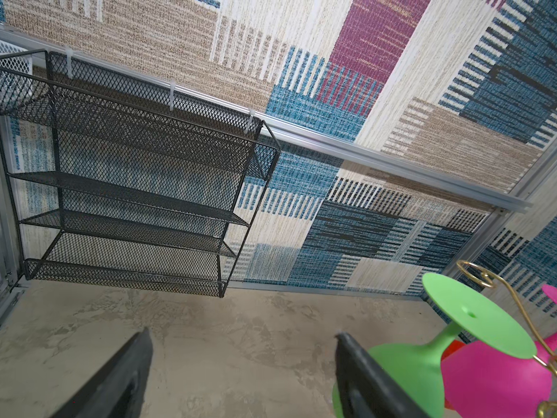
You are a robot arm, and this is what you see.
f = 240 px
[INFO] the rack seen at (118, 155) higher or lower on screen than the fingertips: Higher.
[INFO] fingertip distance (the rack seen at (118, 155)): 44.0 cm.
